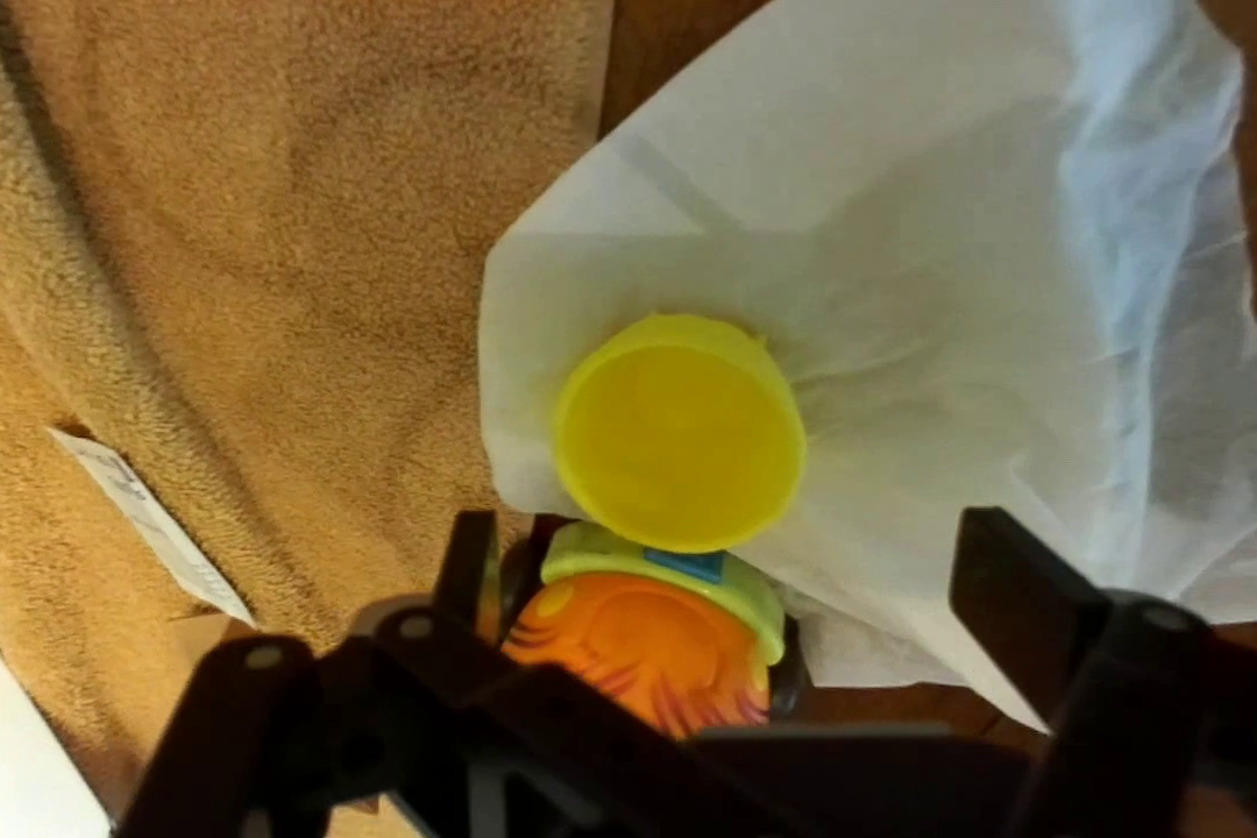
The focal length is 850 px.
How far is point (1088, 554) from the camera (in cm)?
18.9
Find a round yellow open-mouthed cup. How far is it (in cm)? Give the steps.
Position in the image: (680, 435)
Edge pixels: (615, 336), (741, 543)
Size in pixels = sqrt((741 - 615)**2 + (543 - 336)**2) = 242 px
Physical size ~ 6.0 cm
Distance from the camera = focal length * physical size / size in pixels = 850 * 6.0 / 242 = 21.1 cm
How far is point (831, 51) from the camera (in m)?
0.170
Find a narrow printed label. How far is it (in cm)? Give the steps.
Position in the image: (157, 524)
Edge pixels: (79, 438), (232, 618)
Size in pixels = sqrt((232 - 79)**2 + (618 - 438)**2) = 236 px
Physical size ~ 8.3 cm
Distance from the camera = focal length * physical size / size in pixels = 850 * 8.3 / 236 = 29.9 cm
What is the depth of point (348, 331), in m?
0.248
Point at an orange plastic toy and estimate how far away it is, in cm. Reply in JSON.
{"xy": [645, 646], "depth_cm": 22.9}
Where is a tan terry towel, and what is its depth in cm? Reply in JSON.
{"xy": [320, 290], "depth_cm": 24.2}
